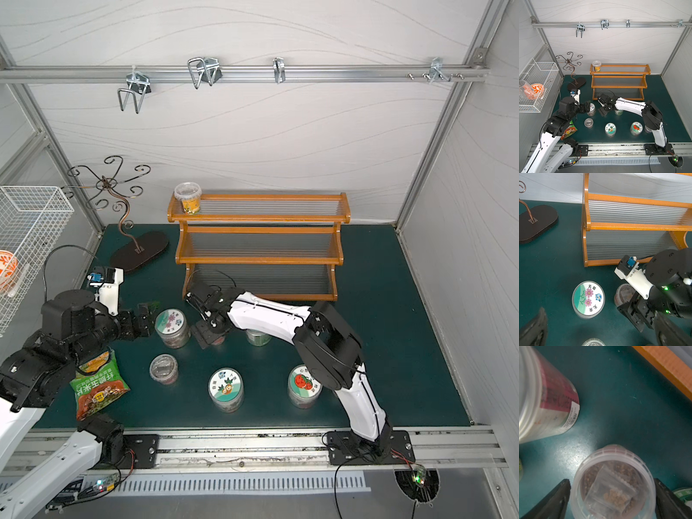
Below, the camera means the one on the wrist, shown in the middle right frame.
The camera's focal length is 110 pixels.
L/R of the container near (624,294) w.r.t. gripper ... right
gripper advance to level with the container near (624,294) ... 7.0 in
